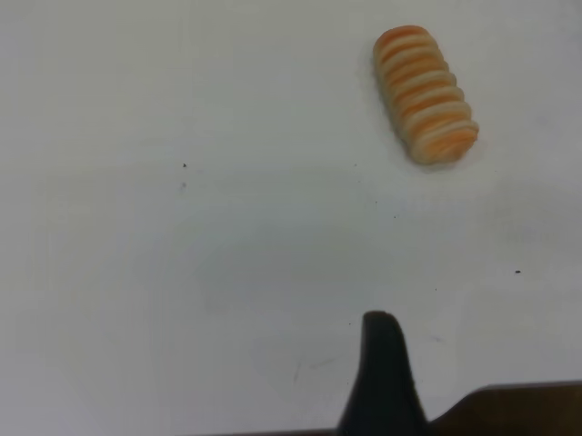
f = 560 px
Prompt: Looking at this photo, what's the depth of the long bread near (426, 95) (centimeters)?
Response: Maybe 49.1 cm.

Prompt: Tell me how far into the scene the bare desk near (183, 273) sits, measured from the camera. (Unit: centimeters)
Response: Somewhere near 46.0 cm.

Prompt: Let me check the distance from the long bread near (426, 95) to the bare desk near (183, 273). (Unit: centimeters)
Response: It's about 26.1 cm.

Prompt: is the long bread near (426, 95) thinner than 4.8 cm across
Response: no

